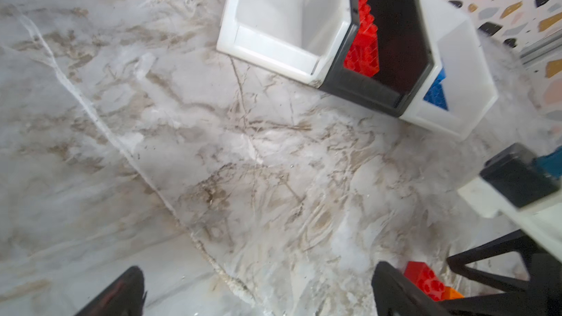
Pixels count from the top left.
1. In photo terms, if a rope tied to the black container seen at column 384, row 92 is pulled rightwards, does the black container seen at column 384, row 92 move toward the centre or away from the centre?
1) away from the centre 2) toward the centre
1
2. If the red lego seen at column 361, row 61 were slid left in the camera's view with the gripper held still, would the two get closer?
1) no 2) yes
2
